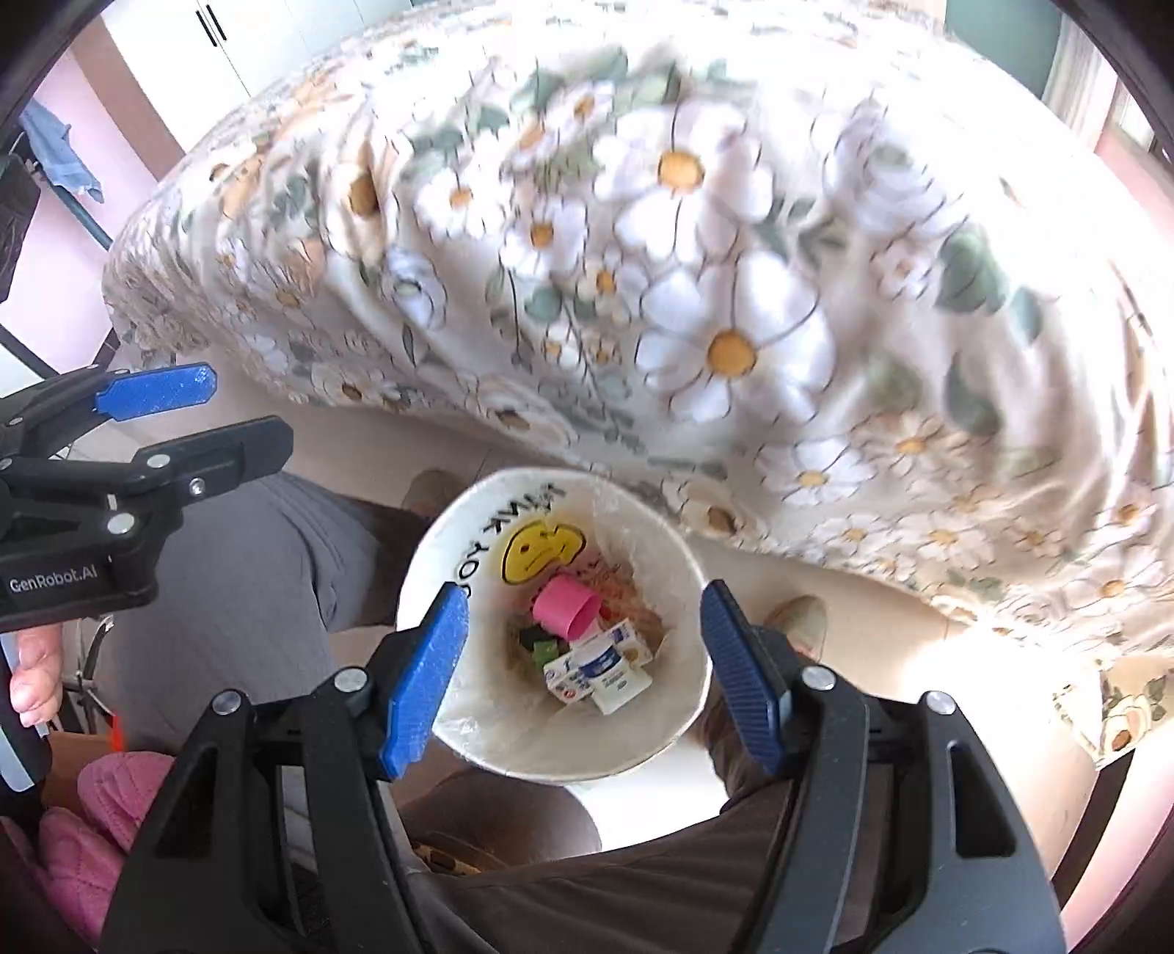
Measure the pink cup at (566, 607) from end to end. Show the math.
Real size ≈ 7.1 cm
Edges: (540, 590), (590, 624)
Size in the image = sqrt((590 - 540)^2 + (624 - 590)^2) = 60 px
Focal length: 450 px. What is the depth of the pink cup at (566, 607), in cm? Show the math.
Depth = focal length * real size / size in the image = 450 * 7.1 / 60 = 53.2 cm
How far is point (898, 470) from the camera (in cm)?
17.7
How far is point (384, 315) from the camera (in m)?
0.24
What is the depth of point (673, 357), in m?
0.18
